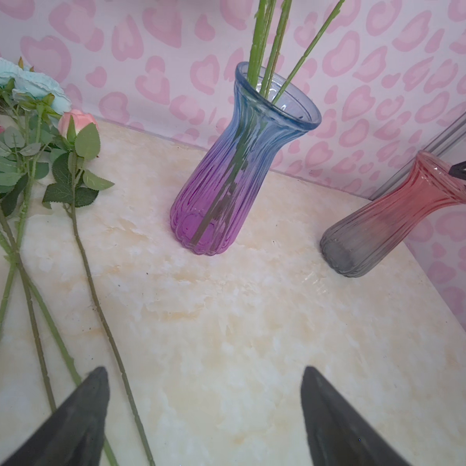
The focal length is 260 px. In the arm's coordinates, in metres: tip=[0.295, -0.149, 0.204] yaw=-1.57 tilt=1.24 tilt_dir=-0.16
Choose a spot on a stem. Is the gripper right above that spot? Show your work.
Stem: pixel (139, 423)
Going straight down, the gripper lands at: (109, 446)
Offset right in the image ≈ 0.023 m
Offset up in the image ≈ 0.016 m
Image right, in the arm's axes = (cos(yaw), sin(yaw)) = (cos(-1.57), sin(-1.57)) = (0.001, -1.000)
Image up, in the arm's axes = (-sin(yaw), cos(yaw)) = (1.000, 0.001)
Move = offset right × image right + offset up × image up = 0.023 × (0.001, -1.000) + 0.016 × (1.000, 0.001) = (0.016, -0.023) m
Target = tip + move = (0.295, -0.149) + (0.016, -0.023) = (0.311, -0.172) m
Length of the move = √(0.016² + (-0.023)²) = 0.028 m
Lined up (within 0.02 m)? 0.028 ≥ 0.02, so no
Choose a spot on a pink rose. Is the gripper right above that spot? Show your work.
Pink rose: pixel (82, 119)
Going straight down, the gripper lands at: (109, 446)
Offset right in the image ≈ -0.128 m
Offset up in the image ≈ 0.356 m
Image right, in the arm's axes = (cos(yaw), sin(yaw)) = (cos(-1.57), sin(-1.57)) = (0.001, -1.000)
Image up, in the arm's axes = (-sin(yaw), cos(yaw)) = (1.000, 0.001)
Move = offset right × image right + offset up × image up = -0.128 × (0.001, -1.000) + 0.356 × (1.000, 0.001) = (0.356, 0.128) m
Target = tip + move = (0.295, -0.149) + (0.356, 0.128) = (0.651, -0.021) m
Length of the move = √(0.356² + 0.128²) = 0.378 m
Lined up (within 0.02 m)? 0.378 ≥ 0.02, so no
